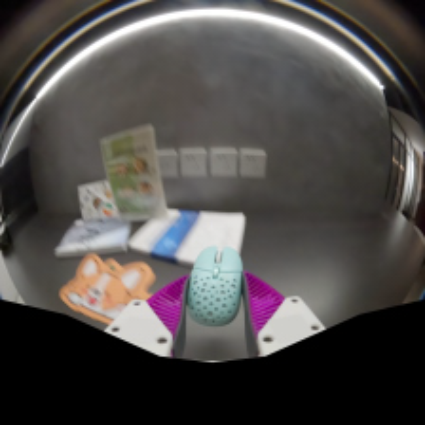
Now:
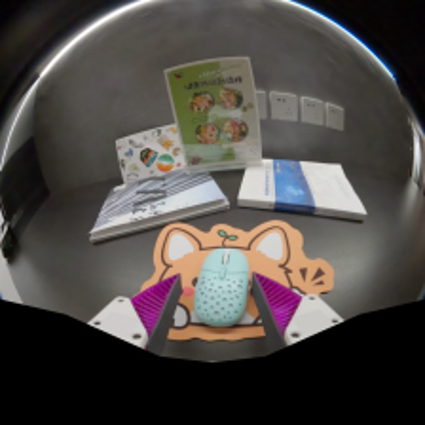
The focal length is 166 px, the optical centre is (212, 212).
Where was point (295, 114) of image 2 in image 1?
[203, 169]
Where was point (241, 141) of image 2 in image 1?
[150, 198]
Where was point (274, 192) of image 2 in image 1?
[154, 243]
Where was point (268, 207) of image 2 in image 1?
[145, 253]
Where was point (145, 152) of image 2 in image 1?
[94, 199]
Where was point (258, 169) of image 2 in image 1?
[160, 221]
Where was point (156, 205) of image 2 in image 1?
[90, 241]
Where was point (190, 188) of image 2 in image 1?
[112, 232]
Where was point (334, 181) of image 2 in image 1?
[222, 233]
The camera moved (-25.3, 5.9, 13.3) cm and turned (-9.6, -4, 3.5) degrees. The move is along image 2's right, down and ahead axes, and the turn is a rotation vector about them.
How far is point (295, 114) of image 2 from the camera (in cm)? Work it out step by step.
In image 1: (203, 169)
Lens distortion: too large to triangulate
Depth by eye ≈ 39.4 cm
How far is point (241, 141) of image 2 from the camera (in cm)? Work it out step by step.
In image 1: (150, 198)
Lens distortion: too large to triangulate
Depth by eye ≈ 39.7 cm
